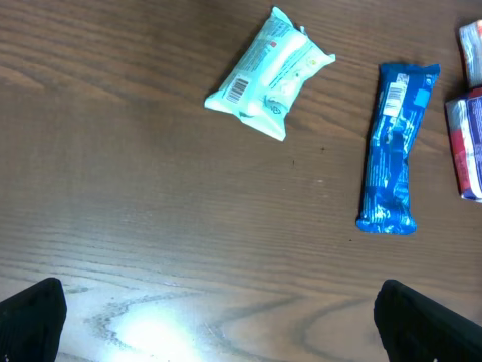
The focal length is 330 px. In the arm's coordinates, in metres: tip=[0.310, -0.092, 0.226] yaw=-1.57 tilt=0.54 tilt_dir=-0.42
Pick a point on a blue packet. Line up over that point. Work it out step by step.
Blue packet: at (407, 84)
Where the gripper would land: (162, 222)
Error right in the picture ≈ 0.258 m
Error up in the picture ≈ 0.149 m
Picture right, in the arm's axes = (cos(yaw), sin(yaw)) = (cos(-1.57), sin(-1.57)) = (0.001, -1.000)
Picture up, in the arm's axes = (-sin(yaw), cos(yaw)) = (1.000, 0.001)
Move = error right · picture right + error up · picture up = 0.258 · (0.001, -1.000) + 0.149 · (1.000, 0.001) = (0.149, -0.258) m
New position = tip + move = (0.310, -0.092) + (0.149, -0.258) = (0.459, -0.350) m
Distance to move = √(0.149² + (-0.258)²) = 0.298 m
Lined up before moving (within 0.02 m)? 0.298 ≥ 0.02, so no
